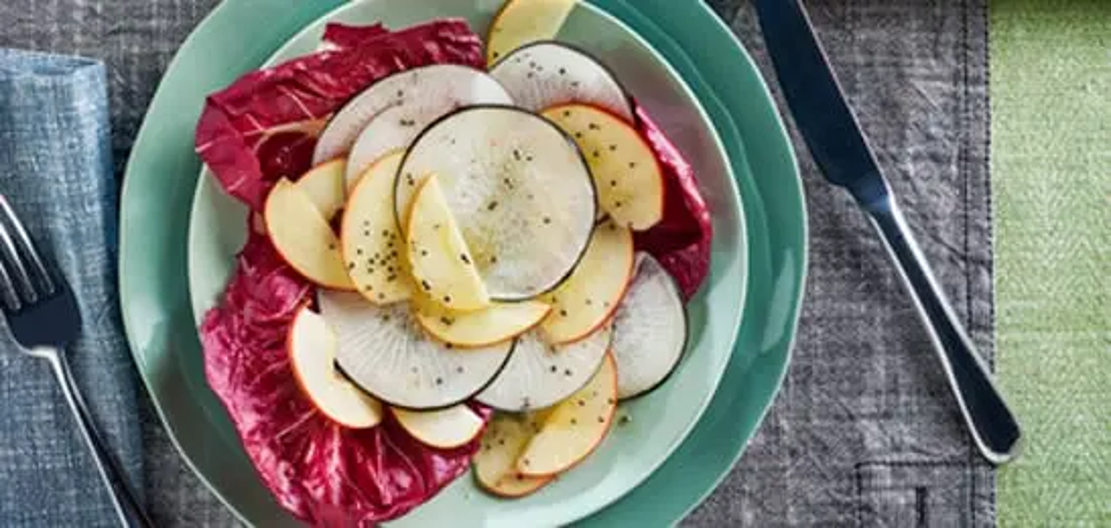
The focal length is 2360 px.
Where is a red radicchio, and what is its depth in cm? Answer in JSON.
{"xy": [305, 100], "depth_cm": 85.3}
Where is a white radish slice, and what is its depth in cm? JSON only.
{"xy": [506, 193], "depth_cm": 84.7}
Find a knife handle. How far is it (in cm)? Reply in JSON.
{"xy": [949, 342], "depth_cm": 90.3}
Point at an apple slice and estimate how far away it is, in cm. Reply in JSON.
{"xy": [374, 236], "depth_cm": 84.4}
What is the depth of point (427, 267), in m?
0.838
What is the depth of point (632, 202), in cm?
85.2
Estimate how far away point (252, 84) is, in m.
0.846
